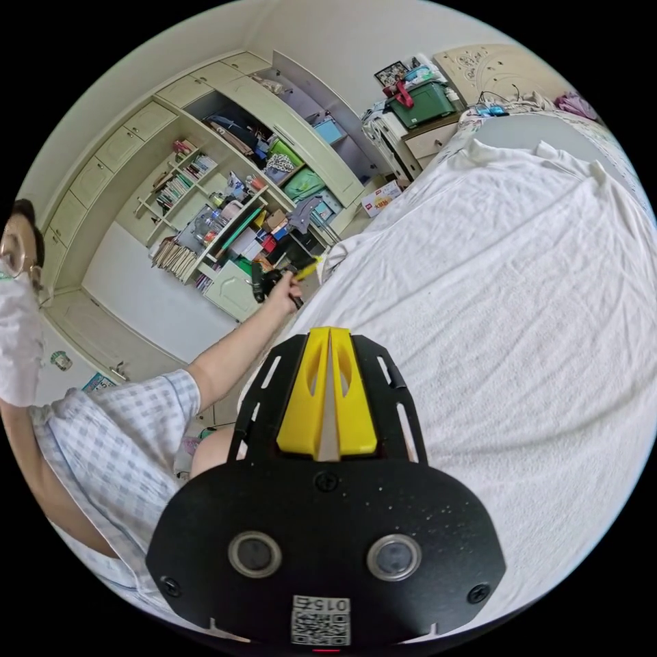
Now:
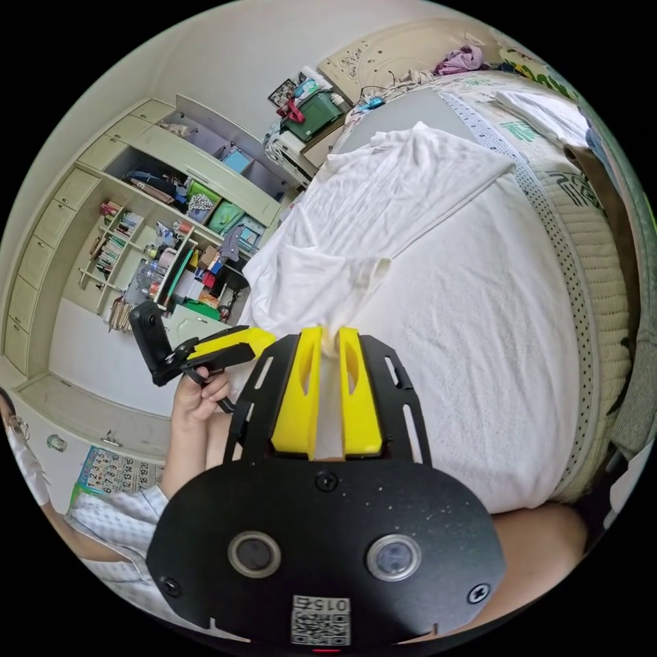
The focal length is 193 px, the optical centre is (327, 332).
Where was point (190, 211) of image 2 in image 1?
[268, 168]
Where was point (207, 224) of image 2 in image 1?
[282, 186]
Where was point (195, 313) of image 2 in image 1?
[245, 274]
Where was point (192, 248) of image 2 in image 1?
[260, 207]
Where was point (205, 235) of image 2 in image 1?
[277, 198]
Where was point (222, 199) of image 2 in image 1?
[304, 165]
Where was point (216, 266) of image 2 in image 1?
[280, 232]
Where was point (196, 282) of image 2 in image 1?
[255, 243]
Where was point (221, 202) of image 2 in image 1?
[303, 168]
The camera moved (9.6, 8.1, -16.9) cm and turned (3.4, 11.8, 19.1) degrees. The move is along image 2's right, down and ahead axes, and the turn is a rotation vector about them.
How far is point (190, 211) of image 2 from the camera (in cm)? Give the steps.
Match in image 1: (268, 168)
Lens distortion: too large to triangulate
Depth by eye ≈ 155.7 cm
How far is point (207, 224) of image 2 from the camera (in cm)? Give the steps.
Match in image 1: (282, 186)
Lens distortion: too large to triangulate
Depth by eye ≈ 180.3 cm
